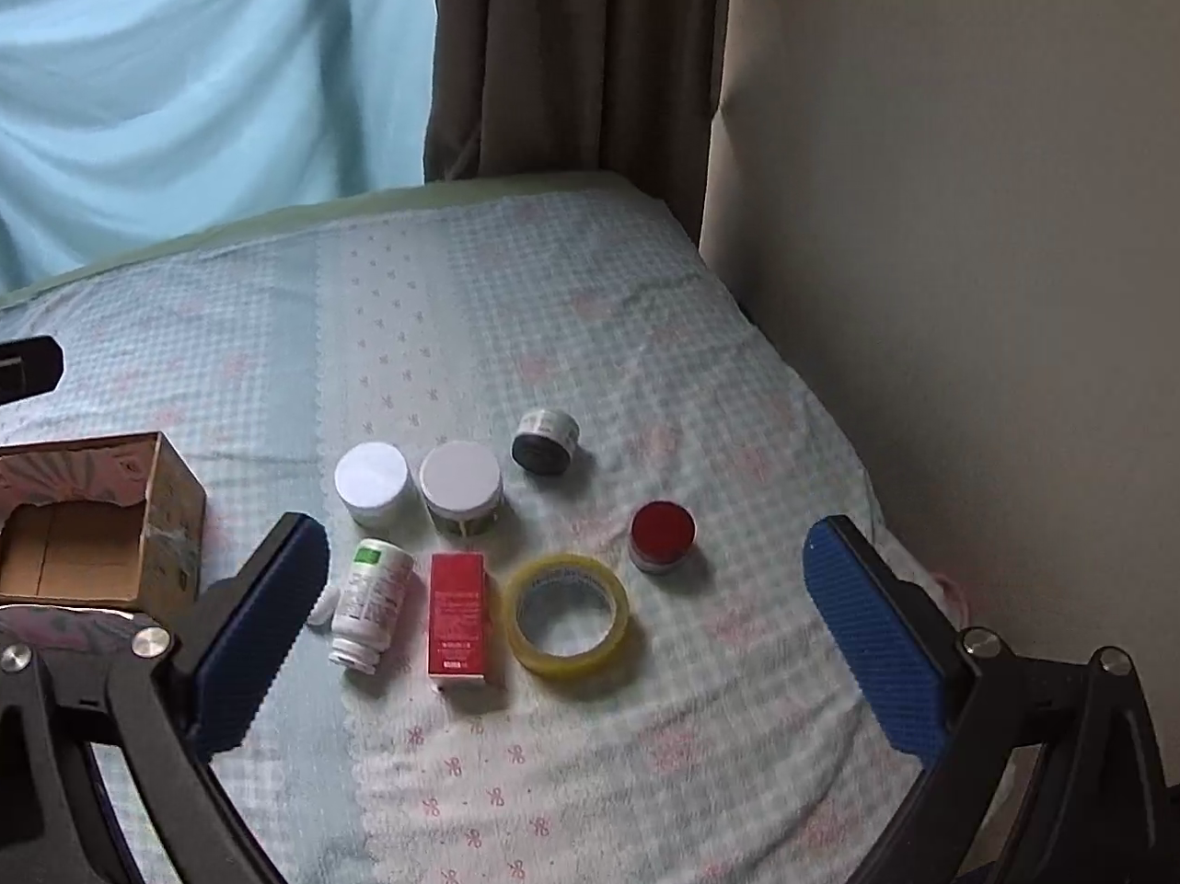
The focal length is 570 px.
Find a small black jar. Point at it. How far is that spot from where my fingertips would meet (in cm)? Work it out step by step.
Where the fingertips would meet: pixel (566, 517), depth ~ 12.9 cm
Small black jar: pixel (546, 439), depth ~ 48.3 cm
Ahead = object depth - fingertip depth = 48.3 - 12.9 = 35.4 cm
Right of the fingertips ~ -1.4 cm
Down from the fingertips ~ 3.0 cm
Total distance = sqrt(ahead**2 + right**2 + down**2) = sqrt(35.4**2 + (-1.4)**2 + 3.0**2) = 35.6 cm
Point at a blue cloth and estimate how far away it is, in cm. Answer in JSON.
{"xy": [173, 54], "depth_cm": 73.2}
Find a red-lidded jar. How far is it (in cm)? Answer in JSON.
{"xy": [662, 534], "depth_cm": 43.1}
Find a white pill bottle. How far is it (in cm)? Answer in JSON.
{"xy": [371, 602], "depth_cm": 38.1}
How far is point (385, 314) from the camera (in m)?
0.651
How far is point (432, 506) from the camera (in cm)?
44.4
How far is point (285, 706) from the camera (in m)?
0.345
